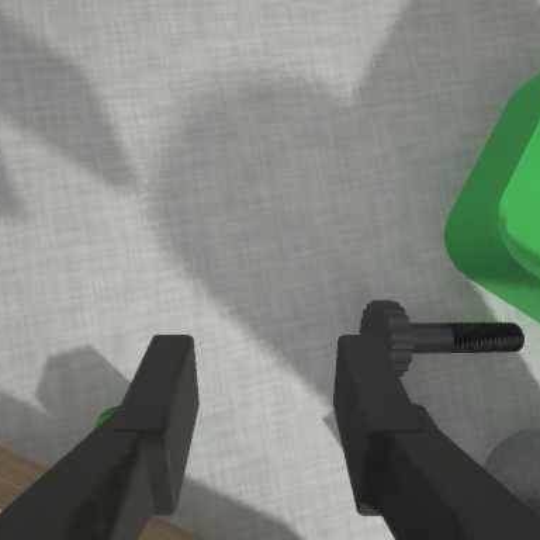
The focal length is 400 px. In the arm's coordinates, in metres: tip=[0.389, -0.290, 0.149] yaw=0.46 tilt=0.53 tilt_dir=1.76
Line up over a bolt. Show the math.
Bolt: at (435, 335)
Spot straight below the gripper: (246, 353)
Offset right in the picture ≈ 0.068 m
Offset up in the picture ≈ 0.008 m
Picture right, in the arm's axes = (cos(yaw), sin(yaw)) = (cos(0.46), sin(0.46)) = (0.896, 0.444)
Picture up, in the arm's axes = (-sin(yaw), cos(yaw)) = (-0.444, 0.896)
Move = offset right × picture right + offset up × picture up = 0.068 × (0.896, 0.444) + 0.008 × (-0.444, 0.896) = (0.057, 0.037) m
Goal = tip + move = (0.389, -0.290) + (0.057, 0.037) = (0.446, -0.253) m
Distance to move = √(0.057² + 0.037²) = 0.068 m
Lined up already (within 0.02 m)? 0.068 ≥ 0.02, so no
